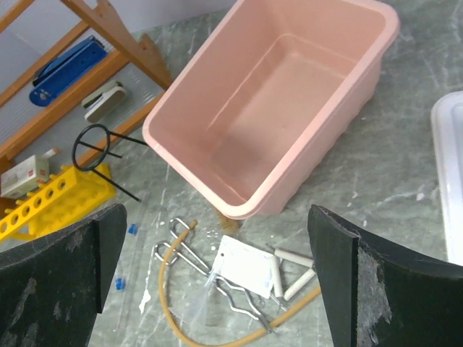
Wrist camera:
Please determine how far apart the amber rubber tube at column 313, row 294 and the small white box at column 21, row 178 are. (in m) 0.64 m.
